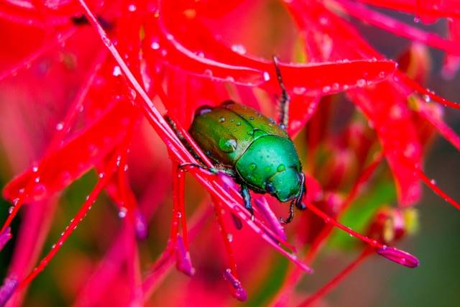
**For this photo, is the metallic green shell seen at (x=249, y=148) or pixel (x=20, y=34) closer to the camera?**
The metallic green shell seen at (x=249, y=148)

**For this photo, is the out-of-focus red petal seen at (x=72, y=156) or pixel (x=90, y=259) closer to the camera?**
The out-of-focus red petal seen at (x=72, y=156)

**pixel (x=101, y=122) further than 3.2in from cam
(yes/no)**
Yes

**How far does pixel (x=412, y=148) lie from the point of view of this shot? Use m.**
0.17m

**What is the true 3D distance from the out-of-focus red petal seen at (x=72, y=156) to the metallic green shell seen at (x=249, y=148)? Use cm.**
3cm

